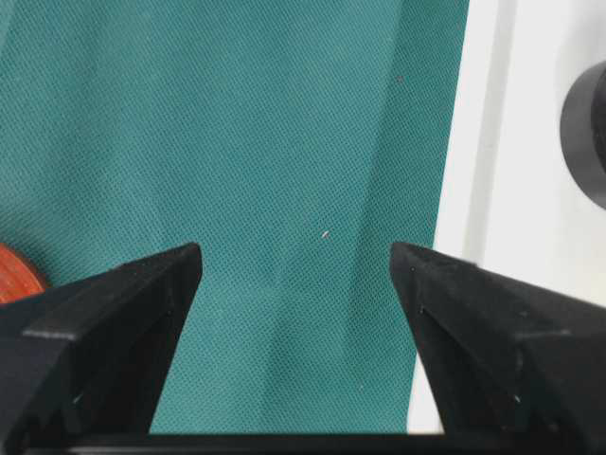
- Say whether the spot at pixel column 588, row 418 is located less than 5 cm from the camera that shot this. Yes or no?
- No.
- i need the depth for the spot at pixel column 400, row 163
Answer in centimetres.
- 24.8 cm.
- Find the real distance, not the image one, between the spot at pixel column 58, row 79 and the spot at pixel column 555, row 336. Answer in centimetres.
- 19.1 cm.
